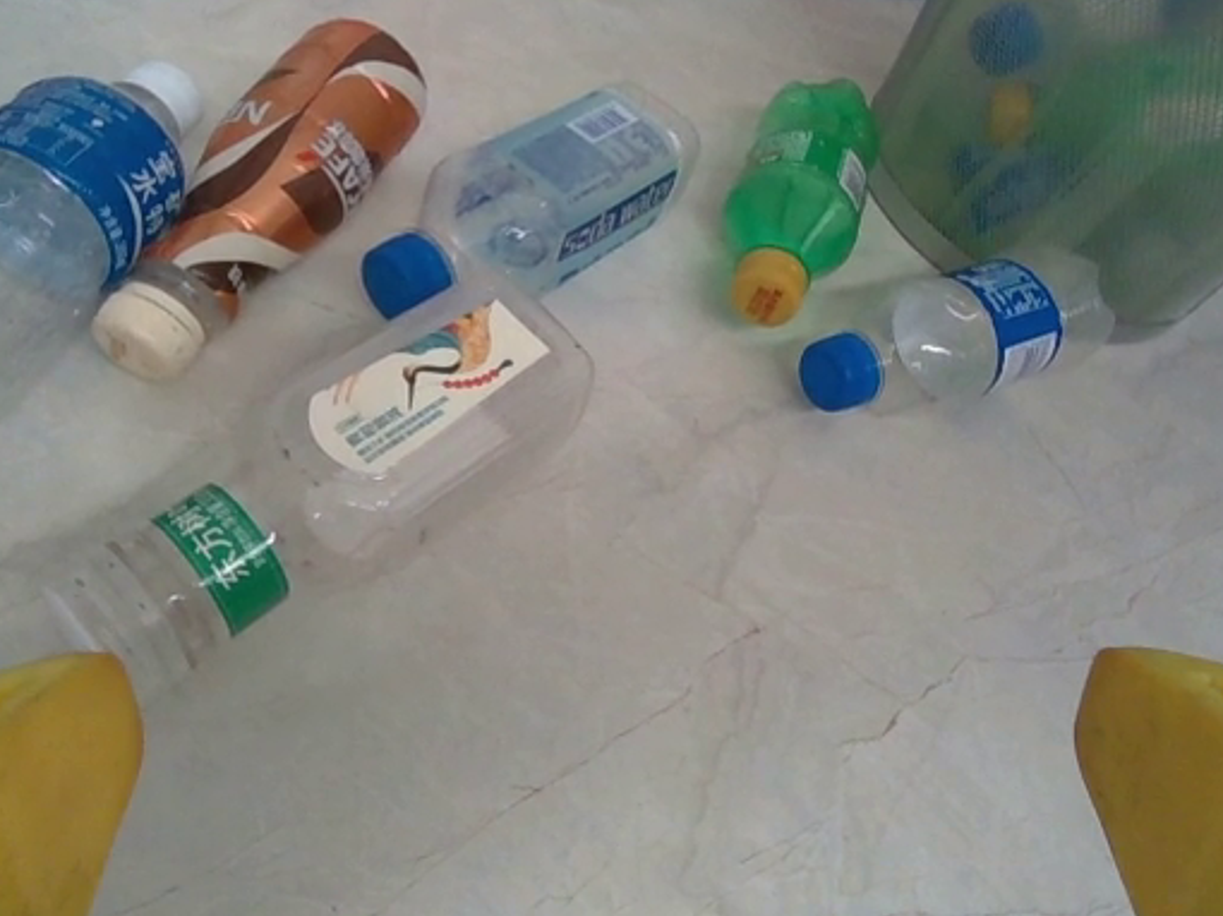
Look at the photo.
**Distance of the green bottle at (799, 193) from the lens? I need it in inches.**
16.0 in

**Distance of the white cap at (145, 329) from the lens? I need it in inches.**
11.8 in

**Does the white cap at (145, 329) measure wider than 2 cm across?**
Yep

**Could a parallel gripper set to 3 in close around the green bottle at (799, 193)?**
Yep

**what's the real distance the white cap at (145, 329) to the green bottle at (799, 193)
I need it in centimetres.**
26.2 cm

